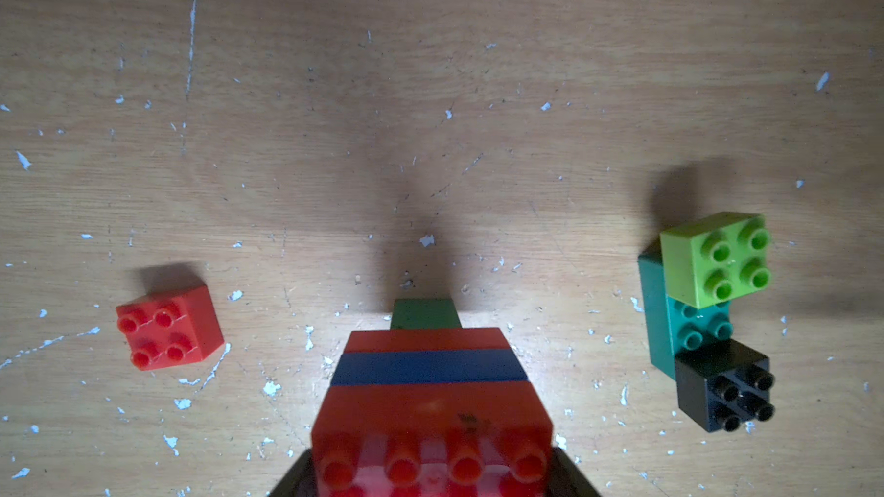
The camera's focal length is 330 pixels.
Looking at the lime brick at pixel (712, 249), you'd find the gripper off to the left in this shot.
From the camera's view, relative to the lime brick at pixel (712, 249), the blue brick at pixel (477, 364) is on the left.
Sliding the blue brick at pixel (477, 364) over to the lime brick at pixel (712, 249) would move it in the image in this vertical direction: up.
